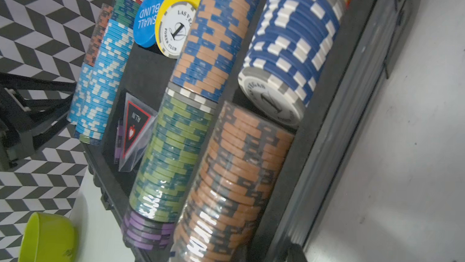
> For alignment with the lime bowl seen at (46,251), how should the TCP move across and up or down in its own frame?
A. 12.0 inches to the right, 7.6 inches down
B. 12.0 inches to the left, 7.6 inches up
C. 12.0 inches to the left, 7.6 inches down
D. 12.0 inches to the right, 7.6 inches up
C.
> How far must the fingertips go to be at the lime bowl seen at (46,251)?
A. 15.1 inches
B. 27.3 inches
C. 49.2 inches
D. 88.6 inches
A.
